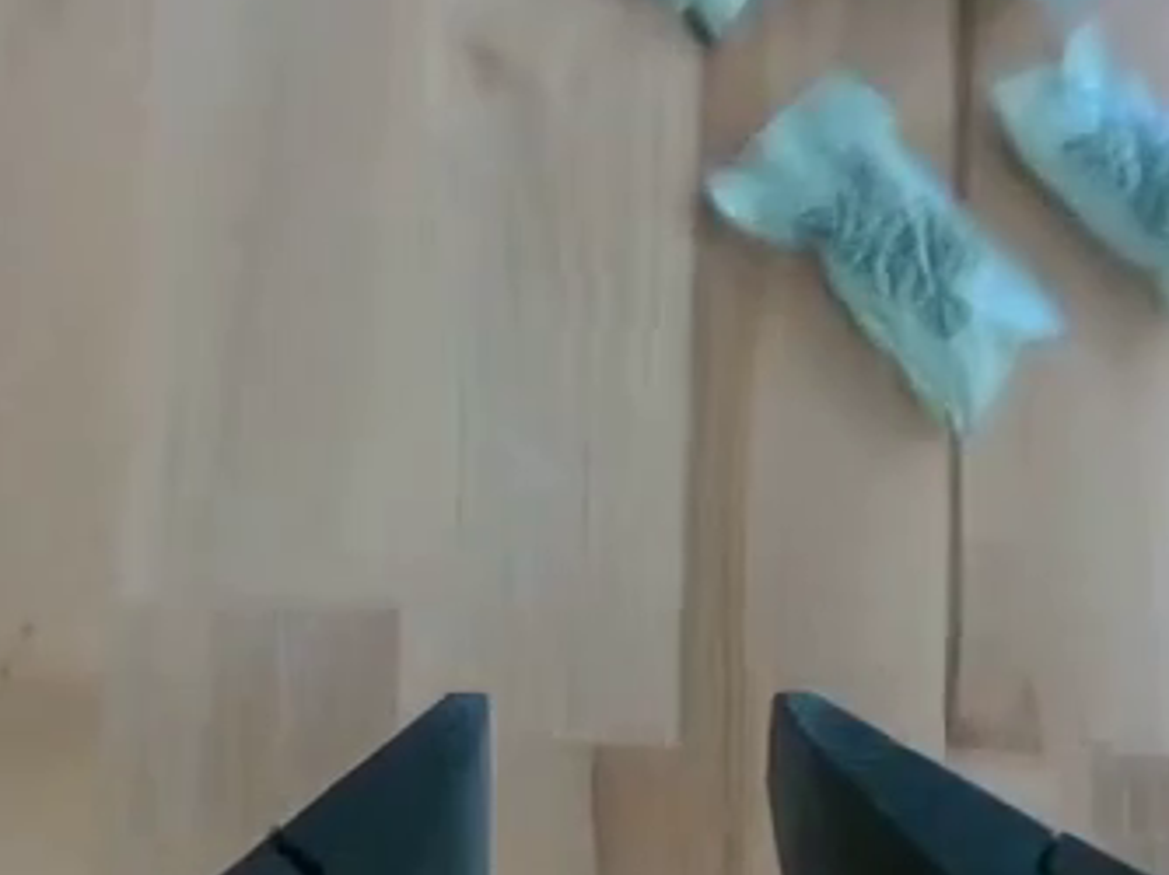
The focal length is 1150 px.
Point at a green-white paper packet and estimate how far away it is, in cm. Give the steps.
Position in the image: (827, 187)
Opposite edges: (771, 128), (1017, 356)
Apparent size = √((1017 - 771)² + (356 - 128)²) = 335 px
Actual size ≈ 5.4 cm
Distance from the camera = focal length · actual size / apparent size = 1150 · 5.4 / 335 = 18.5 cm
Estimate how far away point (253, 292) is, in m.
0.176
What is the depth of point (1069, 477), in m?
0.186
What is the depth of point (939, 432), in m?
0.185
